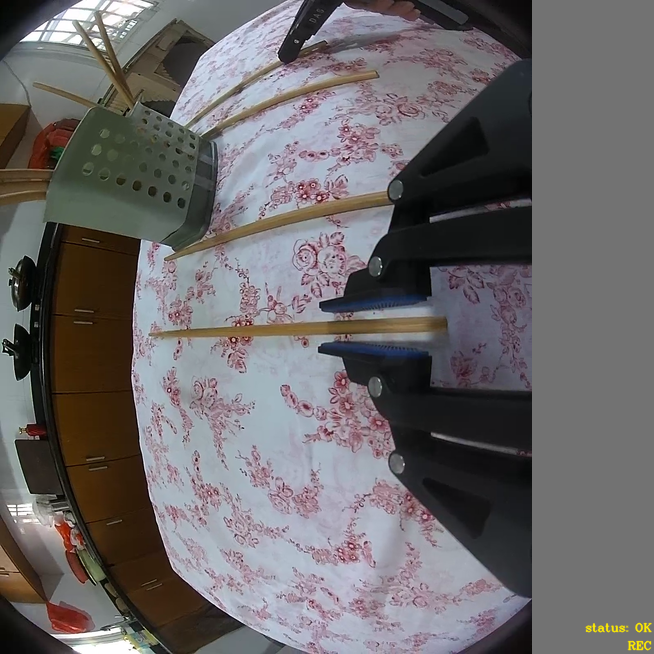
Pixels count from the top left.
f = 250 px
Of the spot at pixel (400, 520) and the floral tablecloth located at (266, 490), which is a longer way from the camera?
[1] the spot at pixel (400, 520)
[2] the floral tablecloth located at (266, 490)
2
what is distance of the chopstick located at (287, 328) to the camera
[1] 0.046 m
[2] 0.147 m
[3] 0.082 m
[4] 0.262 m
2
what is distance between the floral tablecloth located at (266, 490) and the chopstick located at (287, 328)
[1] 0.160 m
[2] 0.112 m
2
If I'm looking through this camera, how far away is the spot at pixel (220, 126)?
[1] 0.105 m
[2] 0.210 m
2
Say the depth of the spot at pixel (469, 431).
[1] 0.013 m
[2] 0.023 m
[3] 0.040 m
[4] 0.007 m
3
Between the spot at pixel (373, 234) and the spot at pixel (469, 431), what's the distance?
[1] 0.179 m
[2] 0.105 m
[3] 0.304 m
2
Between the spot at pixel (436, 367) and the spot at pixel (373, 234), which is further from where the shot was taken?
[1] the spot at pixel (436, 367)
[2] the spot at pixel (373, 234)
2
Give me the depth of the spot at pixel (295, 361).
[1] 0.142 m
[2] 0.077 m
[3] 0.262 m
1
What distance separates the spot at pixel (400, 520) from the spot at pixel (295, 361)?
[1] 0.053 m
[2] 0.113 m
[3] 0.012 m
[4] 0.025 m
2
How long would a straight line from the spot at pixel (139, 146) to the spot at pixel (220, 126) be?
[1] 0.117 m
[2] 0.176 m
1
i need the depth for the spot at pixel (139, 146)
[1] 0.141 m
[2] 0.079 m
1
